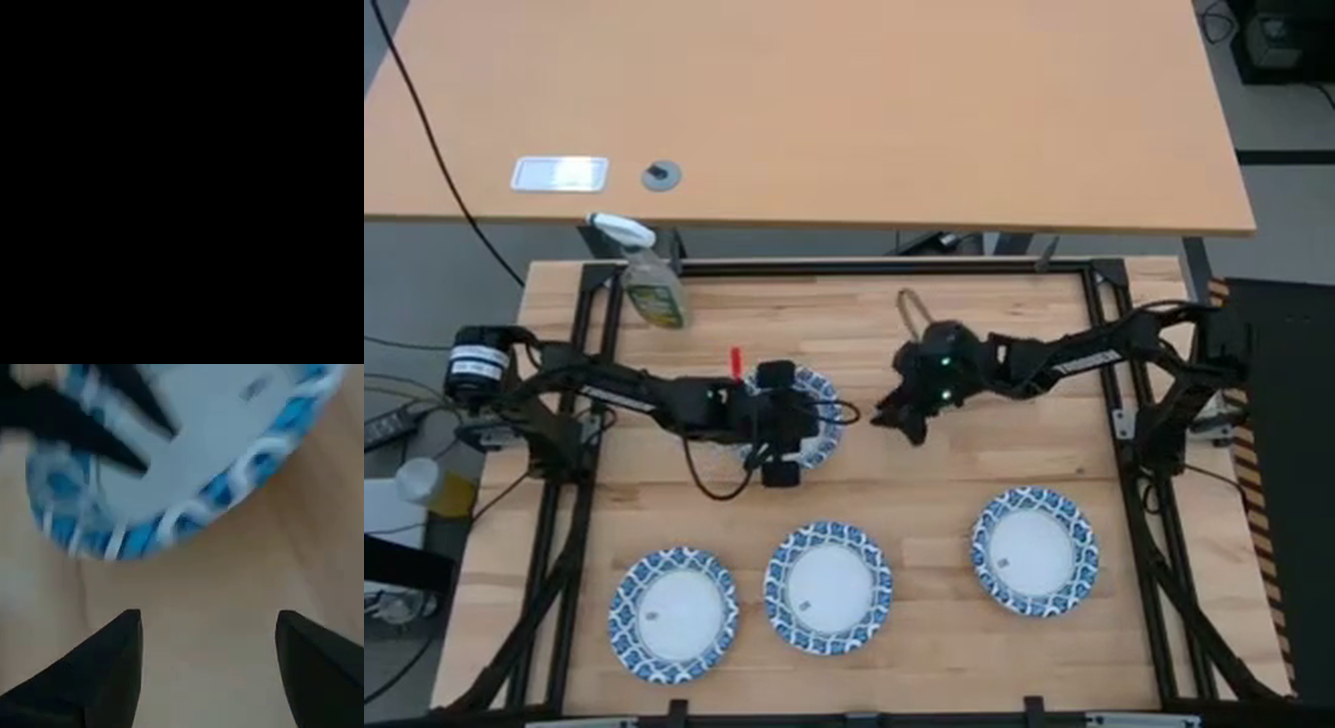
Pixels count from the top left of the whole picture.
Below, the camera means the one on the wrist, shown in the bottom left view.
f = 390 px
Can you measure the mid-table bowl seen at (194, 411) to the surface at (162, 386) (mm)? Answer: 42 mm
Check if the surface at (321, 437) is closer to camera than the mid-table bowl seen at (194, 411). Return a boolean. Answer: true
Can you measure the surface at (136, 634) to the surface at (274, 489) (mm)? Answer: 126 mm
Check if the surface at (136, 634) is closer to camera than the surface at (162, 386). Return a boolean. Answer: true
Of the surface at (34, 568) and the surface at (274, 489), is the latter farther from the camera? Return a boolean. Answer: false
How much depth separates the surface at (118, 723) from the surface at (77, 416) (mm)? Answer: 109 mm
